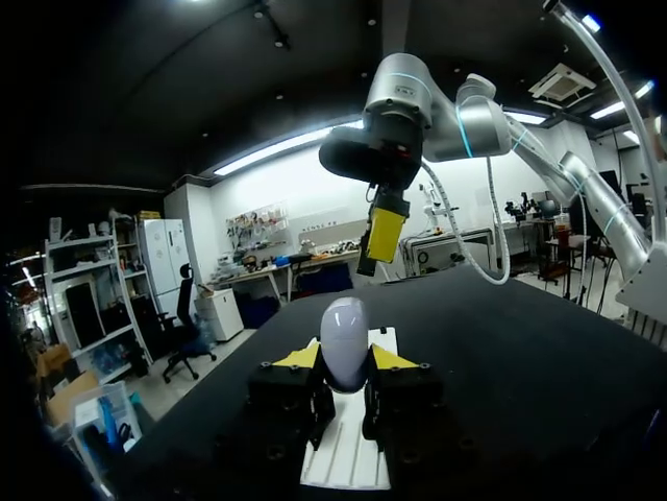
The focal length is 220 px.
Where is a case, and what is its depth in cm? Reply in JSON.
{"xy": [344, 339], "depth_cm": 9.2}
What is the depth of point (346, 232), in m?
3.15
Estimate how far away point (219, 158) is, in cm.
288.0
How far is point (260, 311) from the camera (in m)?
2.78
